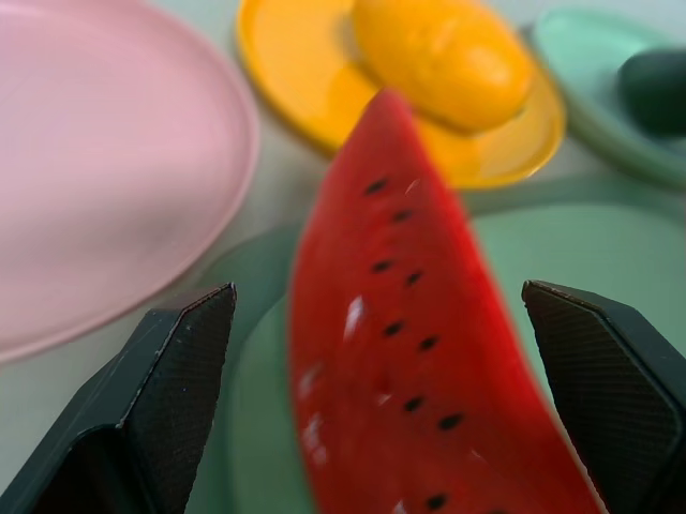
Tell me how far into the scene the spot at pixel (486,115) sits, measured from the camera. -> The spot at pixel (486,115) has a depth from the camera of 0.216m.
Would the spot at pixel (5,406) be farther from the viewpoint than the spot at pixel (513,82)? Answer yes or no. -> no
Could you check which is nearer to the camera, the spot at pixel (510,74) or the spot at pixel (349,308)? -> Comparing the spot at pixel (510,74) and the spot at pixel (349,308), the smaller distance from the camera belongs to the spot at pixel (349,308).
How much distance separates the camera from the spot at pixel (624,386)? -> The depth of the spot at pixel (624,386) is 0.065m.
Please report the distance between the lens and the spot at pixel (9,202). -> The spot at pixel (9,202) lies at roughly 0.150m from the camera.
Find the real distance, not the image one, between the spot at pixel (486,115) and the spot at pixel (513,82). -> The spot at pixel (513,82) lies at a distance from the spot at pixel (486,115) of about 0.019m.
